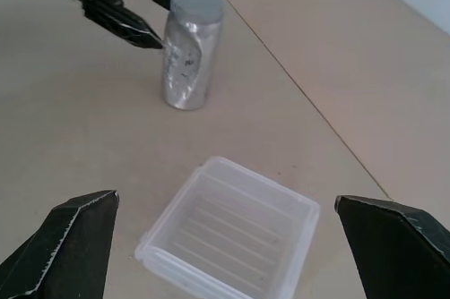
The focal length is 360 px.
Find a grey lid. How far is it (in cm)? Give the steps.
Position in the image: (197, 4)
Opposite edges: (170, 5), (222, 5)
Size in pixels = 222 - 170 = 52 px
Actual size ~ 4.8 cm
Depth = focal length * actual size / size in pixels = 360 * 4.8 / 52 = 33.2 cm
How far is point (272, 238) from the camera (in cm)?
29.9
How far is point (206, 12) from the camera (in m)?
0.31
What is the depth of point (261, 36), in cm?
51.9
